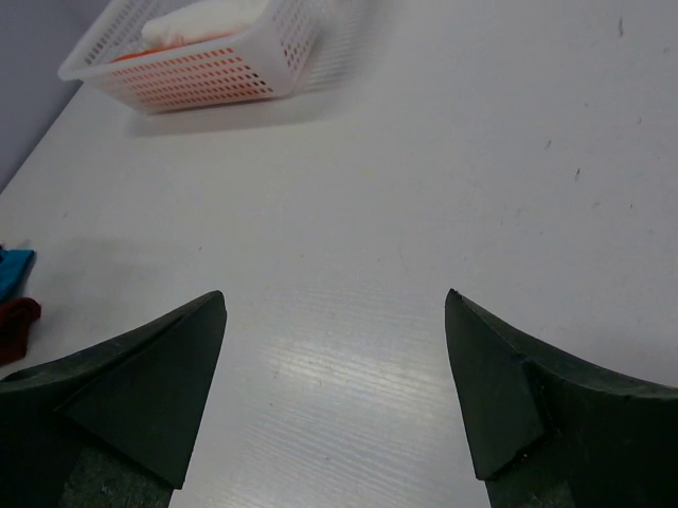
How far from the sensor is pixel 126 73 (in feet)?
1.64

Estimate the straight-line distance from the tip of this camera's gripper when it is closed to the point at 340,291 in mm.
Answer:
184

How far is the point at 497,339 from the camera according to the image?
3.92 inches

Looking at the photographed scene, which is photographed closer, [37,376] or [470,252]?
[37,376]

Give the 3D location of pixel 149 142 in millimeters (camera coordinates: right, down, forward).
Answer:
(-273, -151, 570)

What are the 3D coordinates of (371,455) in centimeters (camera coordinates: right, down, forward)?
(1.5, 13.0, 26.4)

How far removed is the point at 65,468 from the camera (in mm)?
68

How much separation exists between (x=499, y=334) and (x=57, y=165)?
0.76 meters

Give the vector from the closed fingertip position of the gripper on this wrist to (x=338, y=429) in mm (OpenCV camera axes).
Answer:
(-1, 101, 131)

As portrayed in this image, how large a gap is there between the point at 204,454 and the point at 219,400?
0.129ft

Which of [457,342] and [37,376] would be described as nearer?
[37,376]

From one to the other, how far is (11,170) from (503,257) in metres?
0.81

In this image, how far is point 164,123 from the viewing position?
582 mm

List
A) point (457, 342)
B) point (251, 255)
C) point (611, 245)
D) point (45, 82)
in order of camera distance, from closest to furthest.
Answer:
1. point (457, 342)
2. point (611, 245)
3. point (251, 255)
4. point (45, 82)

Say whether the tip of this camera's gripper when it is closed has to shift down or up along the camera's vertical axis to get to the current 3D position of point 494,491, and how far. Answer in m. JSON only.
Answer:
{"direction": "down", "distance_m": 0.039}

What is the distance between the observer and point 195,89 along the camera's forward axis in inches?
20.07

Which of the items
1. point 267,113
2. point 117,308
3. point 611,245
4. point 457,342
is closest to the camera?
point 457,342

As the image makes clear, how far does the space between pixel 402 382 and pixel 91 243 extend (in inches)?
16.83

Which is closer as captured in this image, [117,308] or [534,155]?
[534,155]

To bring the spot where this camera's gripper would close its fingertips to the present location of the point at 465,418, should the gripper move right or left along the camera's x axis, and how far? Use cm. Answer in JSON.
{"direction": "right", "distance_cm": 4.0}

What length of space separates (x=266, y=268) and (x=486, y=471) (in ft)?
0.97

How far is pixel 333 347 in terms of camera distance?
1.021 ft

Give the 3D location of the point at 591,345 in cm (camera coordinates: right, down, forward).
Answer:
(14.5, 5.6, 24.6)

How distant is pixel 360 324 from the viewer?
312 mm

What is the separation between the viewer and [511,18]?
413 millimetres

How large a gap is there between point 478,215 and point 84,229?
1.591ft

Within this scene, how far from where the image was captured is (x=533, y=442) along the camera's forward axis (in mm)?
77
